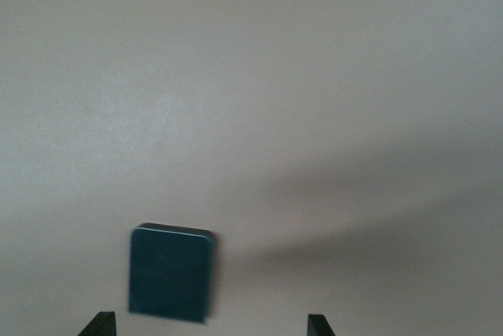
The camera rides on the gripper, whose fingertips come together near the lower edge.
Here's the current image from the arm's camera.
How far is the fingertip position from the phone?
~124 mm
